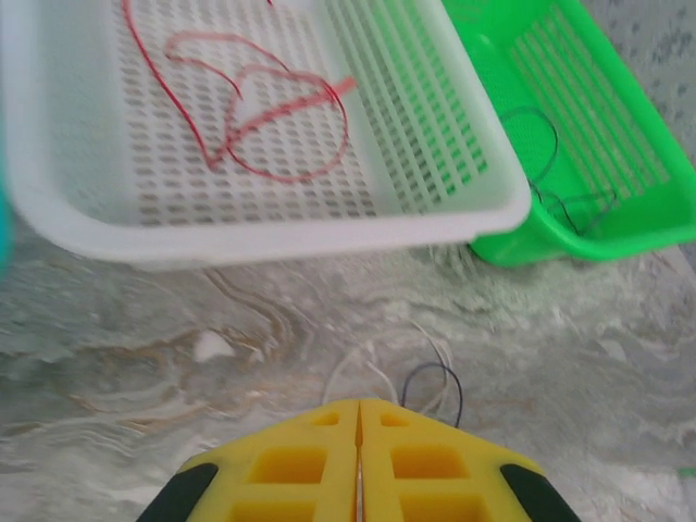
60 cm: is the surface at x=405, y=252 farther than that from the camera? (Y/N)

N.

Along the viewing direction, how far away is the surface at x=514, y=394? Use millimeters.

327 mm.

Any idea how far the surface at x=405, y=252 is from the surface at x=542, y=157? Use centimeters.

24.8 cm.

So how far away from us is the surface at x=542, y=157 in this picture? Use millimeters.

480 mm.

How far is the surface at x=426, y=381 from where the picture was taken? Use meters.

0.299 m.

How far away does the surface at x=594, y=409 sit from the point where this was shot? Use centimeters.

35.4 cm.

